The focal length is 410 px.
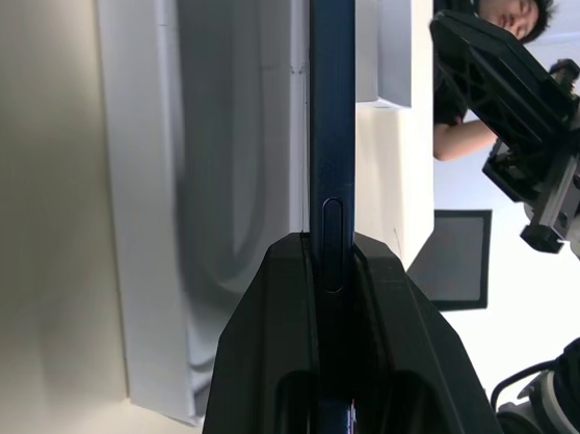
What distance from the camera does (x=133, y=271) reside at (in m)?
0.110

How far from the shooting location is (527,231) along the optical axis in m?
0.152

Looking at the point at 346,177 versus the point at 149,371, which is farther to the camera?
the point at 149,371

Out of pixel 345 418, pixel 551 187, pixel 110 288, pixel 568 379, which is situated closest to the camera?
pixel 345 418

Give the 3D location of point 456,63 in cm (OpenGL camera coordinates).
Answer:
(6.4, 5.9, -15.6)

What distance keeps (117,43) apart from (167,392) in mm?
97

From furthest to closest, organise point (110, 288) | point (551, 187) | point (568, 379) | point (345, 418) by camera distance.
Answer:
point (568, 379) → point (551, 187) → point (110, 288) → point (345, 418)

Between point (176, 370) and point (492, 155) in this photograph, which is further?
point (492, 155)

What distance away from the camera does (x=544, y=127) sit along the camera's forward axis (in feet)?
0.529

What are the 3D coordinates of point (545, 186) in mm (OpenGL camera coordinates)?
(99, 12, -159)

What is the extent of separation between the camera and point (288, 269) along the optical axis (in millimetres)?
77

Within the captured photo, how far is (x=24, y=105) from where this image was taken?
8.4 cm

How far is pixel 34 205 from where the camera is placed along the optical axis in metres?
0.088

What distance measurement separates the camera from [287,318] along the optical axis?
0.212 feet

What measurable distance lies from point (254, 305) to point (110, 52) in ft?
0.242

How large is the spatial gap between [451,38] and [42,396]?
17.0 cm

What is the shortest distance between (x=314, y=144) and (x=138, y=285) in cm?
6.4

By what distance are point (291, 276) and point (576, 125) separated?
5.82 inches

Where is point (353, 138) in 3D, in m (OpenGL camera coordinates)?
(0.012, 0.015, -0.080)

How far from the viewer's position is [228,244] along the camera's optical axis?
14.3cm

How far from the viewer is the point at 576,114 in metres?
0.161
